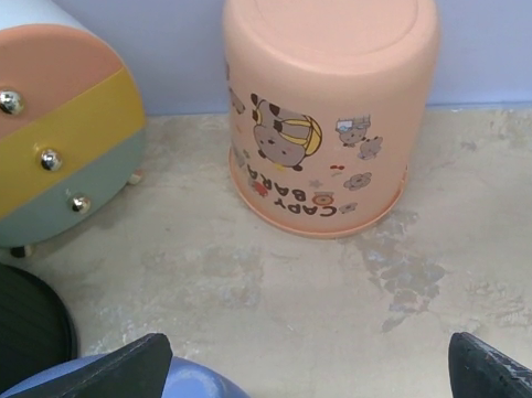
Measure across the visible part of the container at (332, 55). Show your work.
True size ≈ 19.7 cm
Opposite edges: (230, 116), (422, 116)
Apparent size = 422 - 230 = 192 px
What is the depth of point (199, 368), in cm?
25.1
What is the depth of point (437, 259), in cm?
60.4
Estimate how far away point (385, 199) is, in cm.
58.1
